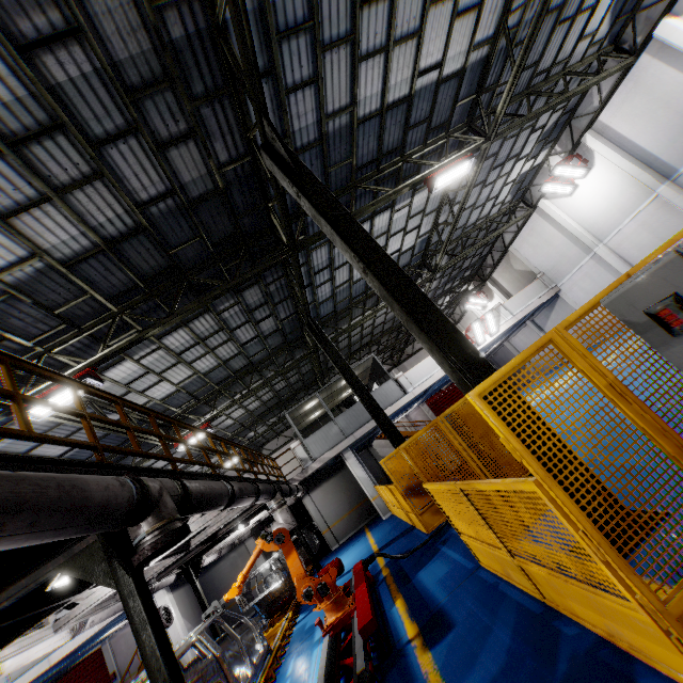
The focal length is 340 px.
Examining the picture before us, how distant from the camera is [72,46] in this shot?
4852 millimetres

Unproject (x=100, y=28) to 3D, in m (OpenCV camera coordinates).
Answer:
(-3.44, -4.48, 4.88)

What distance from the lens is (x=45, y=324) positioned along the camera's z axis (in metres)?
8.04

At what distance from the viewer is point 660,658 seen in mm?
2379

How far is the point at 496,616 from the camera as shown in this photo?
4191mm

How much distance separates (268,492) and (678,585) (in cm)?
842

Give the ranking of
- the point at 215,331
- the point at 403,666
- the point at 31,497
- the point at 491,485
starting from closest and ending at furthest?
the point at 31,497 < the point at 491,485 < the point at 403,666 < the point at 215,331

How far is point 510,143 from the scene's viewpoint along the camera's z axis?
14492 mm

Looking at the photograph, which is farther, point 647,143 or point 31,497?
point 647,143

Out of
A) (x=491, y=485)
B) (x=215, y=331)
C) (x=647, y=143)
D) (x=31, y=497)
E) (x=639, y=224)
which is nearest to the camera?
(x=31, y=497)

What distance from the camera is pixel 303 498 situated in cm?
2039

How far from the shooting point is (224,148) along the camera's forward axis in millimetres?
7316

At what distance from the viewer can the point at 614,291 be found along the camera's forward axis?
259 centimetres

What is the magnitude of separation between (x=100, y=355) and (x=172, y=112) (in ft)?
18.9

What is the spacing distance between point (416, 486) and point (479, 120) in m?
12.1

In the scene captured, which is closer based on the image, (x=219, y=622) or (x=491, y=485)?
(x=491, y=485)

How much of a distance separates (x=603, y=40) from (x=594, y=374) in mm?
16706

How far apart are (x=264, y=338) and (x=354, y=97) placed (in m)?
9.48

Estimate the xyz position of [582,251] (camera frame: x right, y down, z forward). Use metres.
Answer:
(13.21, -4.95, 18.75)

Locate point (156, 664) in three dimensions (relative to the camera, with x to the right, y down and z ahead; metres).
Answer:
(-1.77, 3.08, 3.26)

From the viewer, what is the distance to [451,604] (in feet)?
17.0

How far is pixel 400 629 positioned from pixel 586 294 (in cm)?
2100
